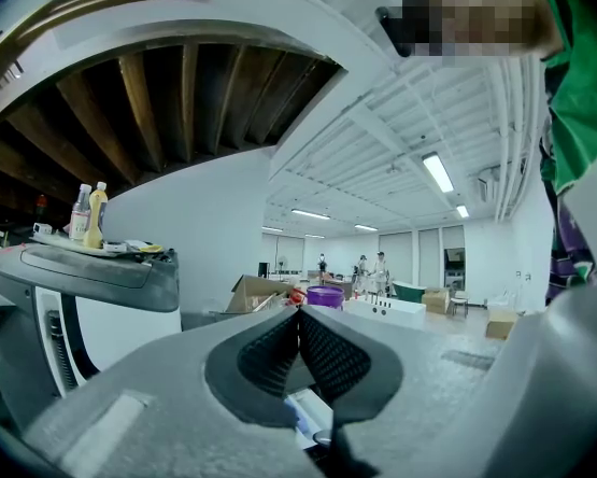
The distance between the lens and pixel <374, 211> is four hundred twenty-four centimetres.
Looking through the camera, pixel <403, 211> is about four hundred seven centimetres away.
The estimated distance from pixel <403, 211> to pixel <329, 115> is three hundred ninety-seven centimetres.
The estimated depth of pixel <329, 115> from the camera is one hundred twenty centimetres.
The vector from pixel <374, 211> to pixel <399, 305> has a length of two hundred fifty-two centimetres.
Given pixel <260, 210> and pixel <373, 168>, the farther one from the lens is pixel <373, 168>.
